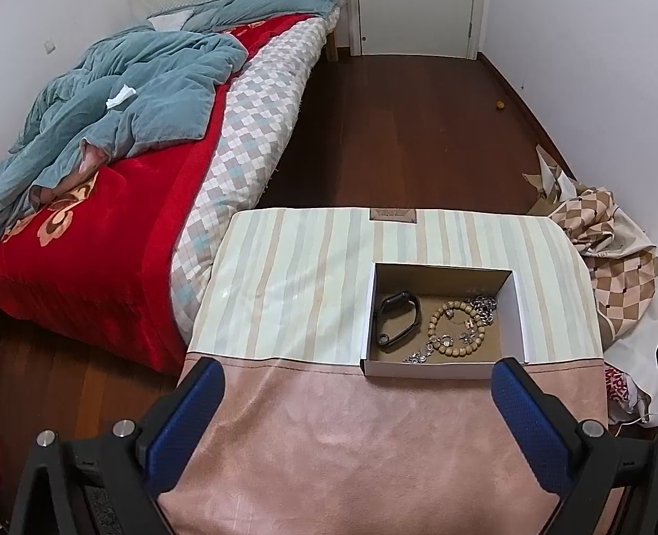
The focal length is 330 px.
Checking: how far is point 496,493 from my camera right now? around 26.7 centimetres
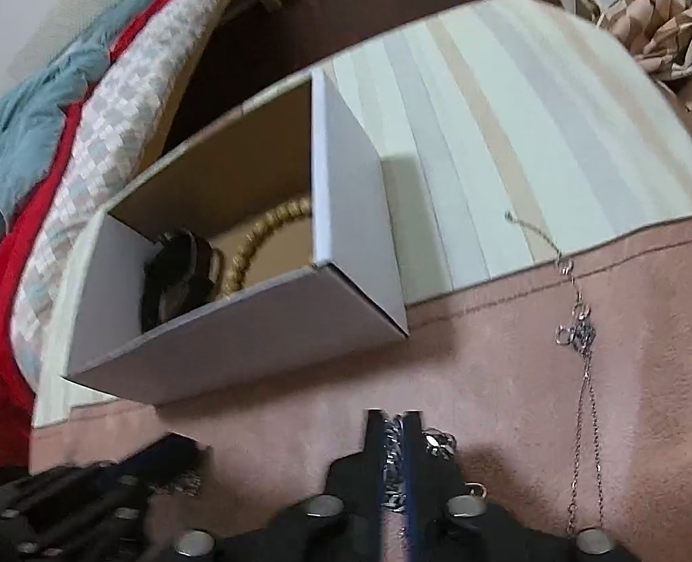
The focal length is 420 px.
Checking: how far is point 570,241 from my camera right now? around 16.2 centimetres
